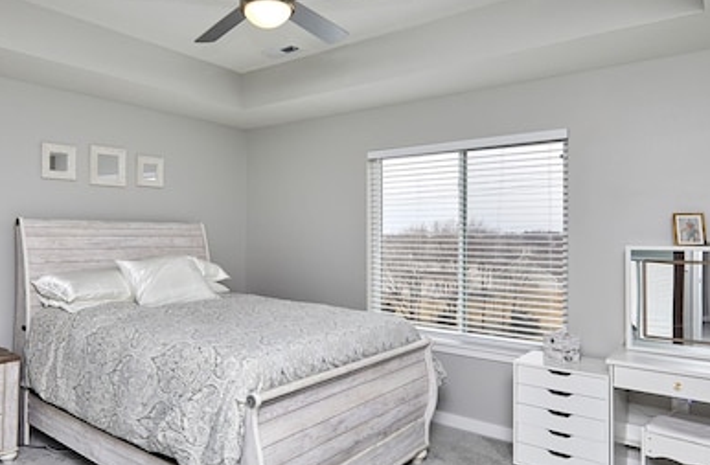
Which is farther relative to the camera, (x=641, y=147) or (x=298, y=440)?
(x=641, y=147)

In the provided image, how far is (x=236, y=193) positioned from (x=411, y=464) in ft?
9.76

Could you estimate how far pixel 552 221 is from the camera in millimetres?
3854

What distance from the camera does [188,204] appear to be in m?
4.77

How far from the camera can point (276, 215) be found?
202 inches

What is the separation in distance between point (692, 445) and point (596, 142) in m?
1.75

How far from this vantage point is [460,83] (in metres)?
3.87

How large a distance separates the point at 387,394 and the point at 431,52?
210 centimetres

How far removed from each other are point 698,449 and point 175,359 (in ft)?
8.32

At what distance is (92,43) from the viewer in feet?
11.1

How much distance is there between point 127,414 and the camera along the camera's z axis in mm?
2514

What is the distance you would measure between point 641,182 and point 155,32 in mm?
3185

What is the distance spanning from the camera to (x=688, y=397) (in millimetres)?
2999

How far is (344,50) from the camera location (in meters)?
3.95

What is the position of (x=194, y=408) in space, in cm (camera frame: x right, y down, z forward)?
(-68, 74, 225)

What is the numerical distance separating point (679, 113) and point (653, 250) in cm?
79

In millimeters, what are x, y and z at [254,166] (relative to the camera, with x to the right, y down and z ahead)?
(-1006, -652, 5313)

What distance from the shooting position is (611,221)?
142 inches

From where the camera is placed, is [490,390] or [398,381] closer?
[398,381]

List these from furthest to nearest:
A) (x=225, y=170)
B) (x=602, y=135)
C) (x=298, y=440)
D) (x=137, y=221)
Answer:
(x=225, y=170), (x=137, y=221), (x=602, y=135), (x=298, y=440)

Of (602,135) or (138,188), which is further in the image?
(138,188)

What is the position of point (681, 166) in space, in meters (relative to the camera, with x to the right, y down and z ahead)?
(1.80, -0.38, 3.40)

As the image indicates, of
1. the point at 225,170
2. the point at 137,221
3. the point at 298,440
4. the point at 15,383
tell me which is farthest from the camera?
the point at 225,170
